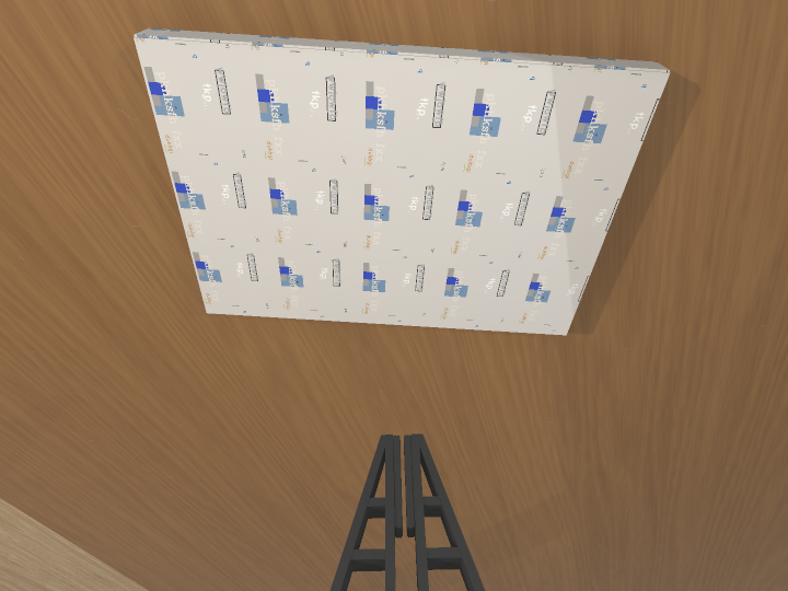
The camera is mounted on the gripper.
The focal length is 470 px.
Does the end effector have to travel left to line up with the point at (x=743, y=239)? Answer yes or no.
No

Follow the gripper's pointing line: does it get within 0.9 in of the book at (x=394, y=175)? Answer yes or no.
Yes

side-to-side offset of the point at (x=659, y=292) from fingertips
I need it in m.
0.179 m to the right

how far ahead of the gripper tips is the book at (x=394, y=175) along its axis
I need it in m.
About 0.169 m

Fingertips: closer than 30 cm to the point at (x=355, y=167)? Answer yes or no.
Yes

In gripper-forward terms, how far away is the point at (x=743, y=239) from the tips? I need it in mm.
About 176 mm

